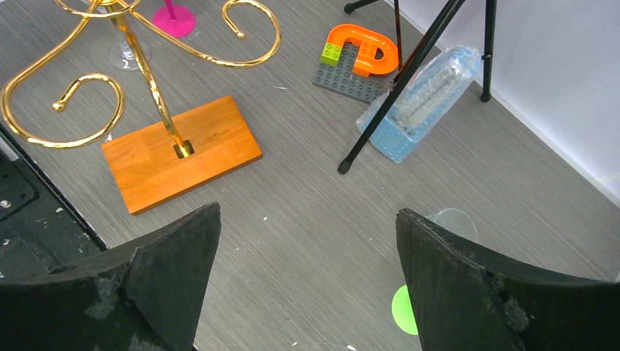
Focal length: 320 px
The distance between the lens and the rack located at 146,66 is 0.29 m.
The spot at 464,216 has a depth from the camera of 0.43 m.
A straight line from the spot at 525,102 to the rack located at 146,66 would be 0.69 m long.
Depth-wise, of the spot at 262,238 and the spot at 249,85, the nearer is the spot at 262,238.
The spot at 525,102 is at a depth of 0.64 m.
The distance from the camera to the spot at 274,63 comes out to 0.59 m.
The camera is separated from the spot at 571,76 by 0.56 m.
